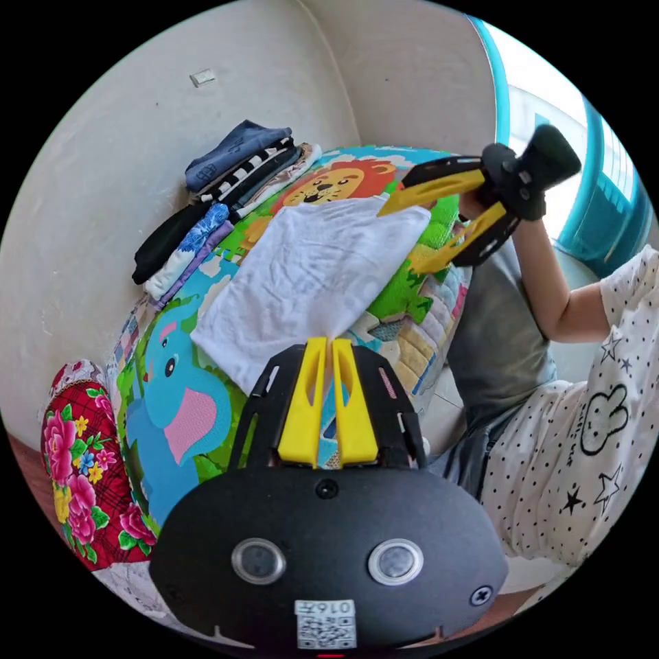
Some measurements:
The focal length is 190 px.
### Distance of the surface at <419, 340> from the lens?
Close to 28.3 cm.

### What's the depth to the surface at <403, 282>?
29.1 cm or so.

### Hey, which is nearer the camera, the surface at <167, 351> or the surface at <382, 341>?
The surface at <382, 341>, I think.

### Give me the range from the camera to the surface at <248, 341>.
Maybe 30.7 cm.

